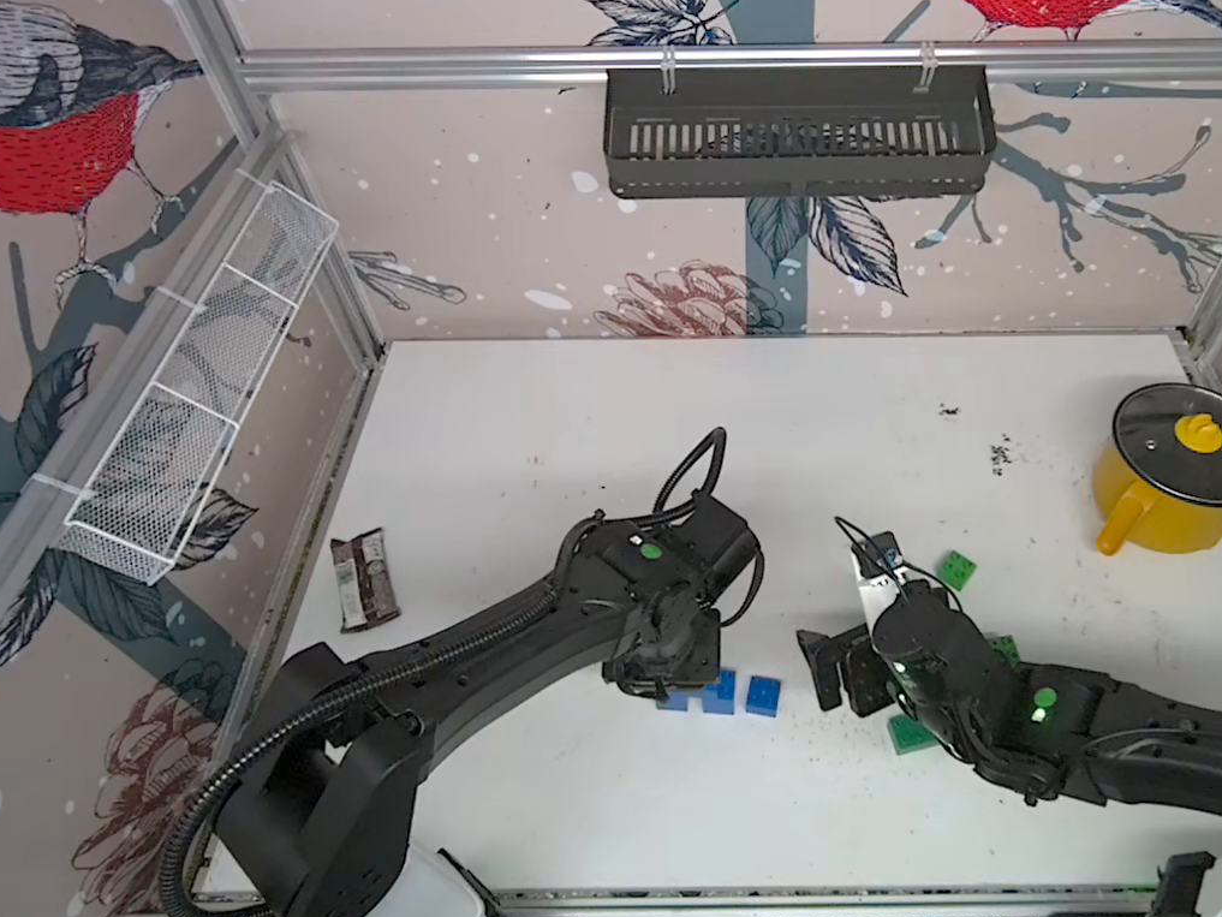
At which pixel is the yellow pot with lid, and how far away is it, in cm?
(1184, 465), 94.5 cm
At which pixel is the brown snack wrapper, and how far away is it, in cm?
(363, 578), 98.2 cm
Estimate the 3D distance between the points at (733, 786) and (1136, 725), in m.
0.43
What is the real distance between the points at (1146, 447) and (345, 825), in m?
0.84
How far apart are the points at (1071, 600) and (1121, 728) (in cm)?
43.9
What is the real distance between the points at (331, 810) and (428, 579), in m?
0.58
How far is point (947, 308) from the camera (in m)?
1.24
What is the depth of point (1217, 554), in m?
1.01
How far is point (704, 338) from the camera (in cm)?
127.2
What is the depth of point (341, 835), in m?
0.42
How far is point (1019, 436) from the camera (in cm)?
112.3
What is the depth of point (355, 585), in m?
0.97
